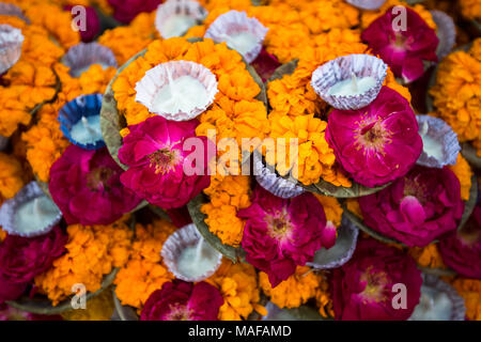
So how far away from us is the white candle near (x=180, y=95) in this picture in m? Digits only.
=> 0.365
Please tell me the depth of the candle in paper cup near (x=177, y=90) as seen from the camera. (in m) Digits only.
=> 0.368
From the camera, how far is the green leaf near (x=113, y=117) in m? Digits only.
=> 0.377
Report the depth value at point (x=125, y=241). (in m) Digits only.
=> 0.415
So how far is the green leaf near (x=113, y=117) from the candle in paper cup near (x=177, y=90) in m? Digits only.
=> 0.043
